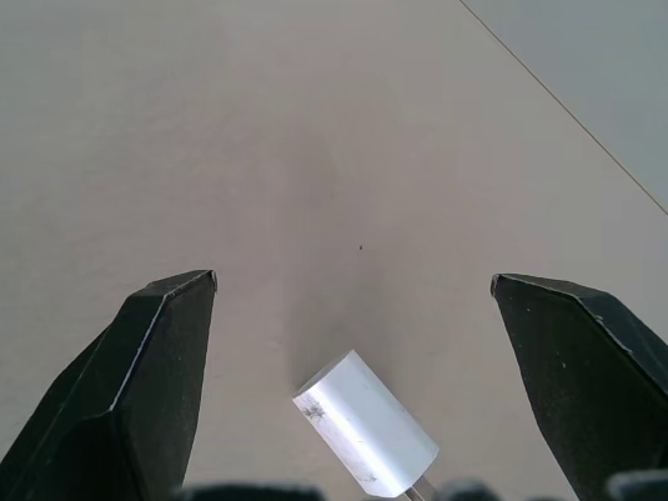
- How far from the camera would you say the white charger seen at column 367, row 426 is?
(A) 104 millimetres (B) 175 millimetres
- (B) 175 millimetres
- Estimate the camera's range to point column 581, row 496.
(A) 37 millimetres (B) 158 millimetres (C) 76 millimetres (D) 327 millimetres
- (C) 76 millimetres
- For this image, determine the depth of point column 522, row 88.
(A) 691 millimetres (B) 350 millimetres
- (B) 350 millimetres
- Next, the distance between point column 546, row 356 and the white charger seen at column 367, row 426.
(A) 103 millimetres (B) 71 millimetres
- (A) 103 millimetres
- Camera distance of point column 391, row 426?
(A) 177 millimetres (B) 83 millimetres
- (A) 177 millimetres
- How far does point column 648, row 366 lie from the point of view of this shot?
(A) 34 millimetres (B) 123 millimetres (C) 234 millimetres (D) 65 millimetres
- (D) 65 millimetres
